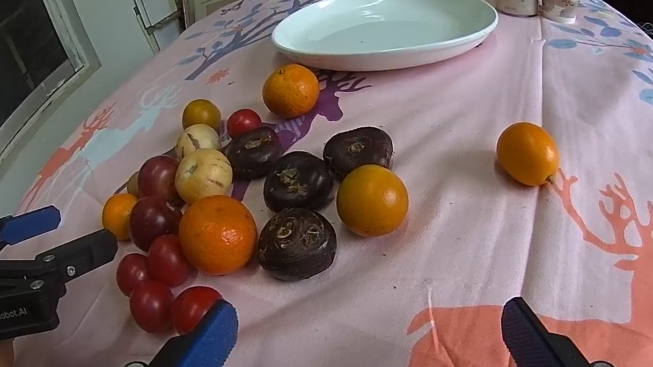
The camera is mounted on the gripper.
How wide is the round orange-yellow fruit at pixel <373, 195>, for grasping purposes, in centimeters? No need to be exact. 4
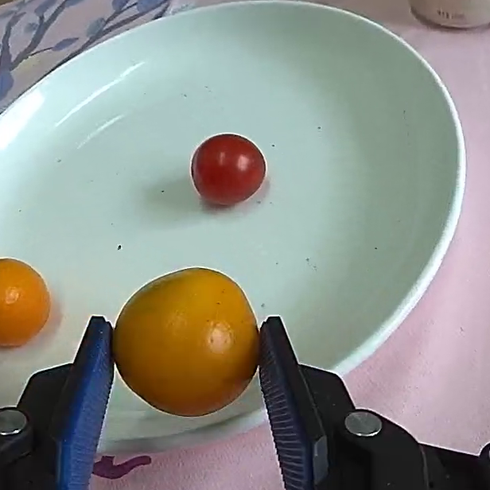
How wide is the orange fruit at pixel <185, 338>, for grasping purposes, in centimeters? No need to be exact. 4
